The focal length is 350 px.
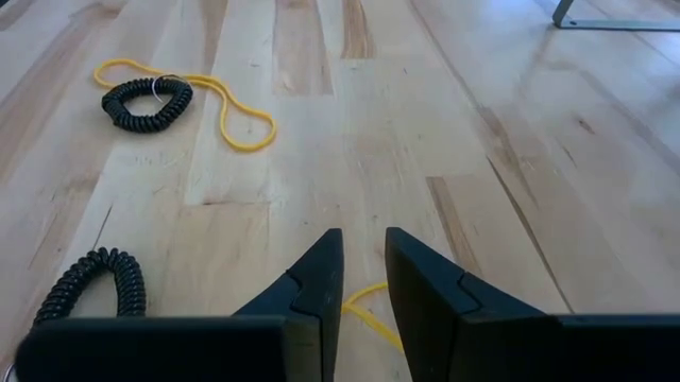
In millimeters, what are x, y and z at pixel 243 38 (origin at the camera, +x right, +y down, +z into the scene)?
(-78, -126, 286)

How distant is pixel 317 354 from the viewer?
5.6 cm

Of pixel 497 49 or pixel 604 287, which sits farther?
pixel 497 49

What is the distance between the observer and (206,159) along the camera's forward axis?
0.20 meters

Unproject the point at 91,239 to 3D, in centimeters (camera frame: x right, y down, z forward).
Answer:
(-11.4, 2.2, 16.0)

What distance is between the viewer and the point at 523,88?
0.26 metres

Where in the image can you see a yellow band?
(371, 311)

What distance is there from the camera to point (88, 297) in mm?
143

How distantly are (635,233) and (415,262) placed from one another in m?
0.17

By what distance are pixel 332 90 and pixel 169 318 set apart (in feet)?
0.74

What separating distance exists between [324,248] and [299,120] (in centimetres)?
14.9

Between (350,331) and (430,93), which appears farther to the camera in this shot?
(430,93)

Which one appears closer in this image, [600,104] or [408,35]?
[600,104]

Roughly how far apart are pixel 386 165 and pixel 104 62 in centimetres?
21.9

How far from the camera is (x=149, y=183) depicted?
183 mm

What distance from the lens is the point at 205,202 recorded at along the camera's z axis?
0.582ft

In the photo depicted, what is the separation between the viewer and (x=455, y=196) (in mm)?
190

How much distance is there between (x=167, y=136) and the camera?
206 millimetres
